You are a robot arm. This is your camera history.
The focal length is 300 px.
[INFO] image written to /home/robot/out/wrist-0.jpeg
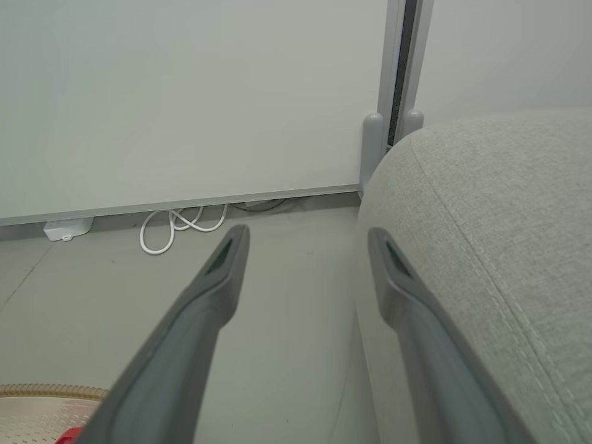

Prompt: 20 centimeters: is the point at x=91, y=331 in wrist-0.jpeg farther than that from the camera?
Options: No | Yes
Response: Yes

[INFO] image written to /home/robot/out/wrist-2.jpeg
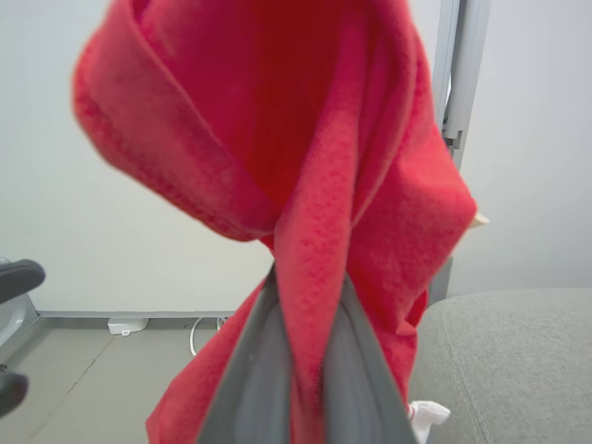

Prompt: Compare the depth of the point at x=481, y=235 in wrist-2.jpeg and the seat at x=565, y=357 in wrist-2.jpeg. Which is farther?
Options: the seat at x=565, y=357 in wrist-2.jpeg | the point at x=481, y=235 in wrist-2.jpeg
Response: the point at x=481, y=235 in wrist-2.jpeg

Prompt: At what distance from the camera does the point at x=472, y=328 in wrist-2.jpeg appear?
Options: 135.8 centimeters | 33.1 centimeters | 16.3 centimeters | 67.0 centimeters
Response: 33.1 centimeters

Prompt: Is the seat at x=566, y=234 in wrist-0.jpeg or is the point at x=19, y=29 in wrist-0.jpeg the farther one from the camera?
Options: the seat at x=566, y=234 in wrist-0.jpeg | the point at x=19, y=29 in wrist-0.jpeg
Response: the point at x=19, y=29 in wrist-0.jpeg

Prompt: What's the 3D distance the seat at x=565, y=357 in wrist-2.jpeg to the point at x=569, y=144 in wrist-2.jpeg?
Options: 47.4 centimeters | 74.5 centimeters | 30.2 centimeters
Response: 47.4 centimeters

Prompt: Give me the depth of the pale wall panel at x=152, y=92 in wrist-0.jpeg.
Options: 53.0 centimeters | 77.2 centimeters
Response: 53.0 centimeters

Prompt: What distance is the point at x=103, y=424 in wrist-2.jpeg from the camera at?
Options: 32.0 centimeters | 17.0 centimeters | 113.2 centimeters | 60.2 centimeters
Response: 60.2 centimeters

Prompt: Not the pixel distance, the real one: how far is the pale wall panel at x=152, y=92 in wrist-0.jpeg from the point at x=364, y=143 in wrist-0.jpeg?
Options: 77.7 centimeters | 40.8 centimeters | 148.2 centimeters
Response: 40.8 centimeters

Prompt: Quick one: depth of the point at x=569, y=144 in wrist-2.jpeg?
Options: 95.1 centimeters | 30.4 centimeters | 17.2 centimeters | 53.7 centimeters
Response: 53.7 centimeters

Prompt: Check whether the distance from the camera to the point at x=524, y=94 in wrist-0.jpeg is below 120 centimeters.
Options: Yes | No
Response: Yes

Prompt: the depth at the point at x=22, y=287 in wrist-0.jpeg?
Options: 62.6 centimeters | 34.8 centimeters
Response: 62.6 centimeters

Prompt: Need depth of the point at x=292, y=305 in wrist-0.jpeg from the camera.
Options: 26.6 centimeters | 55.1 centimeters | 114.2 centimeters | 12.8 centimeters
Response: 55.1 centimeters

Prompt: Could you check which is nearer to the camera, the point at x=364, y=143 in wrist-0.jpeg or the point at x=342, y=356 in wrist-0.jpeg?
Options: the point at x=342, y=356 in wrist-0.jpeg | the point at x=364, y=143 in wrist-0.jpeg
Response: the point at x=342, y=356 in wrist-0.jpeg

